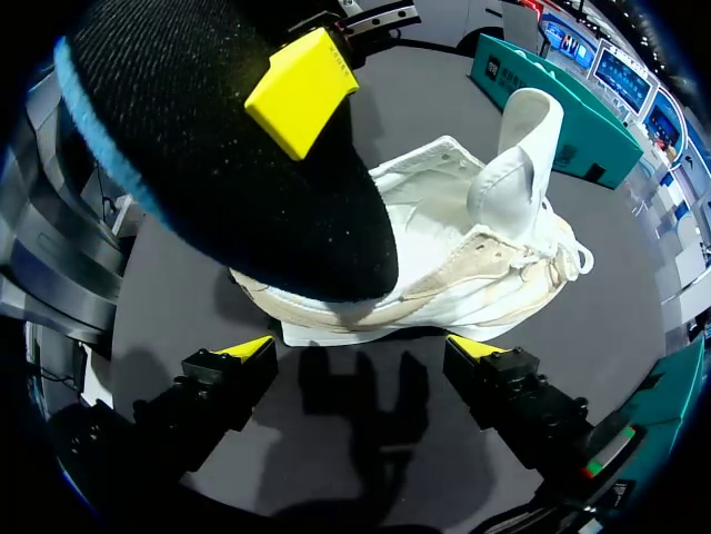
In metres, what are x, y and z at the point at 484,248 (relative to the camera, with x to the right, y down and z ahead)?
(0.053, -0.003, 0.090)

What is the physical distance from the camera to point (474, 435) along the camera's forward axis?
136mm

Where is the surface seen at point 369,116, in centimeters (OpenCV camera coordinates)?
(1.3, -21.0, 31.1)

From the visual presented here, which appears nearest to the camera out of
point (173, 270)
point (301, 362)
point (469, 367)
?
point (469, 367)

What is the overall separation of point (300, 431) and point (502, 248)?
18.6 cm

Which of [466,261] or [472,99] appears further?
[472,99]

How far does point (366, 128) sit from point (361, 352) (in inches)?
11.05

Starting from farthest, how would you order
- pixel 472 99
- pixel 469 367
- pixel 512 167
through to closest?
pixel 472 99 → pixel 469 367 → pixel 512 167

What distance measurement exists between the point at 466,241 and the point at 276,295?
87 mm

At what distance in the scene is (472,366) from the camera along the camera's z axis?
83 millimetres

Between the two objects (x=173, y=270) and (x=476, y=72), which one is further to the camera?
(x=476, y=72)

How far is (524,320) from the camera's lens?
7.00 inches

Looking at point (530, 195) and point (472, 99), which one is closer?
point (530, 195)

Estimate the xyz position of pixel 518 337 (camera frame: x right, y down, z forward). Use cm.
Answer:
(14.5, 7.5, 17.2)

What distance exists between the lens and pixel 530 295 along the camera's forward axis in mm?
138

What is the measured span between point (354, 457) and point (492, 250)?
175mm

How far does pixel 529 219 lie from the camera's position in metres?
0.088

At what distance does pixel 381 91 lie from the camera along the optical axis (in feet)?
1.165

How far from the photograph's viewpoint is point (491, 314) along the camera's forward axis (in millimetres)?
137

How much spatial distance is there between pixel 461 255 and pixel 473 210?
1.9 centimetres

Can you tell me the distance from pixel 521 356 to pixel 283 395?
166 millimetres

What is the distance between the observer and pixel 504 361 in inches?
2.76

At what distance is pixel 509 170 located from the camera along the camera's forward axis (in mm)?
65
